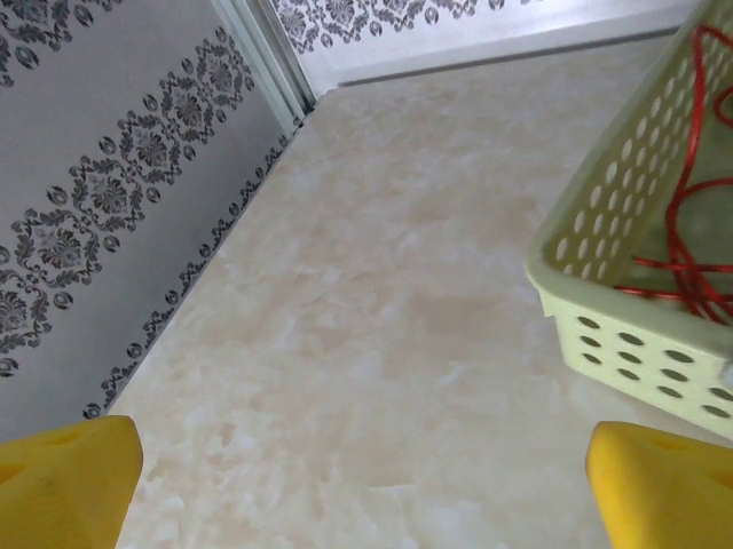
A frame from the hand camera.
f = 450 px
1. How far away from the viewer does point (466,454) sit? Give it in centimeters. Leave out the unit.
20.5
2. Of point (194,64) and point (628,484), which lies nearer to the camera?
point (628,484)
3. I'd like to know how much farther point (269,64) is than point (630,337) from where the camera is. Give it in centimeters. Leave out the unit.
34.1
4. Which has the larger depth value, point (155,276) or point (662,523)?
point (155,276)
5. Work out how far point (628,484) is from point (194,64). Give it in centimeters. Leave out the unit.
47.8
